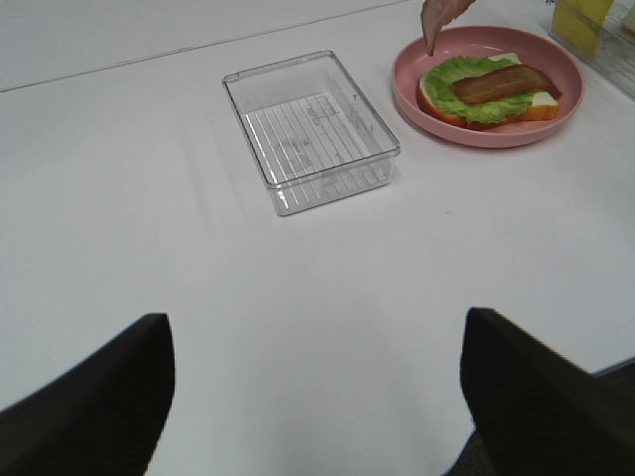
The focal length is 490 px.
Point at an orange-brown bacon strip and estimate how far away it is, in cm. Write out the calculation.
Position in the image: (512, 79)
Edge pixels: (450, 87), (549, 80)
Size in the image = √((549 - 450)² + (87 - 80)²) = 99 px
Actual size ≈ 11.0 cm
Depth = focal length × actual size / size in the image = 490 × 11.0 / 99 = 54.4 cm
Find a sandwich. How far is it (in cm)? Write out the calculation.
Position in the image: (474, 93)
Edge pixels: (416, 96), (556, 87)
Size in the image = √((556 - 416)² + (96 - 87)²) = 140 px
Actual size ≈ 15.3 cm
Depth = focal length × actual size / size in the image = 490 × 15.3 / 140 = 53.5 cm
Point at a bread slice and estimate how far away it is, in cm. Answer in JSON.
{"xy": [543, 109], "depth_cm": 52.5}
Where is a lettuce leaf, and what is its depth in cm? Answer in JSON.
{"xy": [457, 68], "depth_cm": 57.0}
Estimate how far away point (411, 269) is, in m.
0.427
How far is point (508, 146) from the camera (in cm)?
51.0
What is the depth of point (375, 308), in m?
0.403
